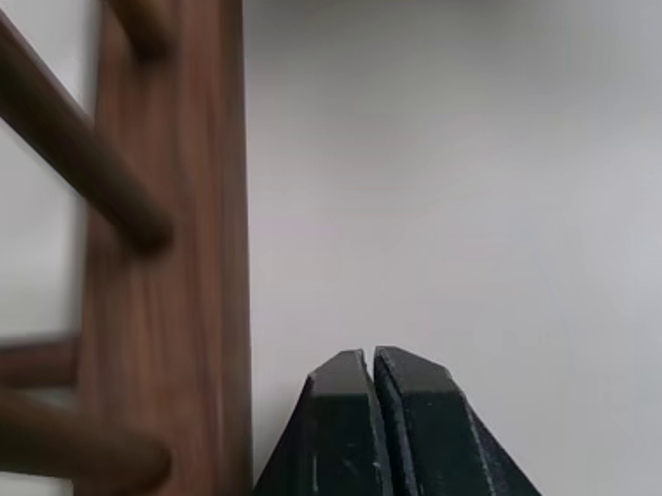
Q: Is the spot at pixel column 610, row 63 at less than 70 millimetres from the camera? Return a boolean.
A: False
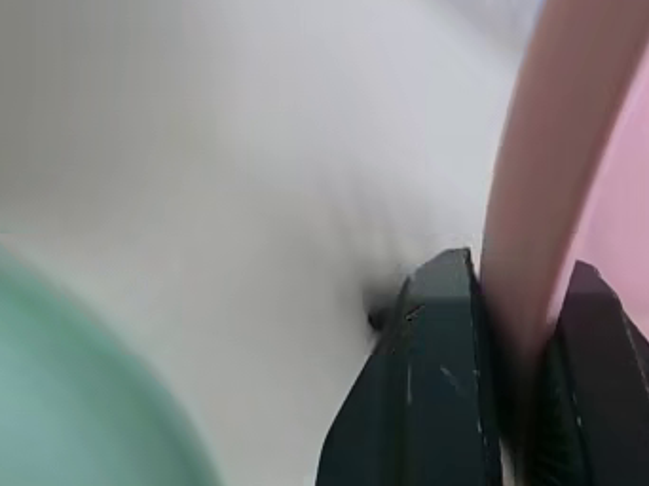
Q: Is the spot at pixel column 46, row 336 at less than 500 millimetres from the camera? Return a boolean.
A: True
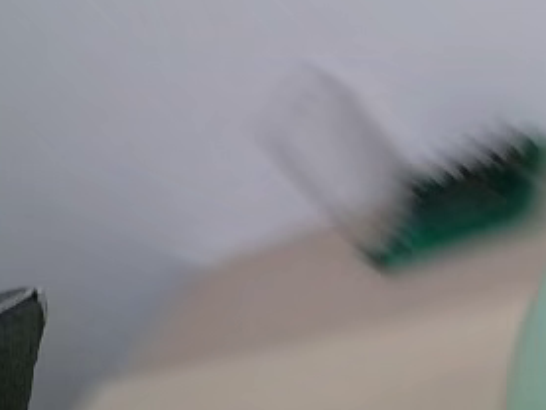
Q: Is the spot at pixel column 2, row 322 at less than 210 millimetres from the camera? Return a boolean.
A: True
